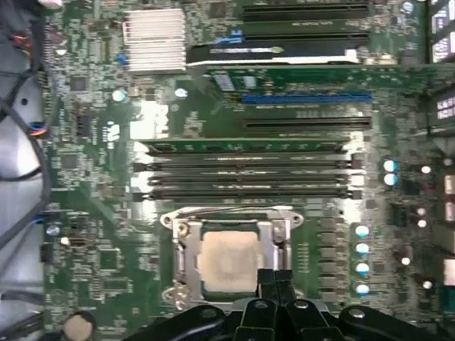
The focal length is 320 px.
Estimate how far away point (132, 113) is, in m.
0.235
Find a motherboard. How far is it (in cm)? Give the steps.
Position in the image: (239, 130)
Endpoints: (48, 154), (441, 154)
Apparent span = 441 - 48 = 393 px
Physical span ≈ 28.9 cm
Depth = focal length × physical span / apparent span = 320 × 28.9 / 393 = 23.5 cm
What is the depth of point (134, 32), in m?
0.229
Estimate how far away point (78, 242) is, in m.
0.223
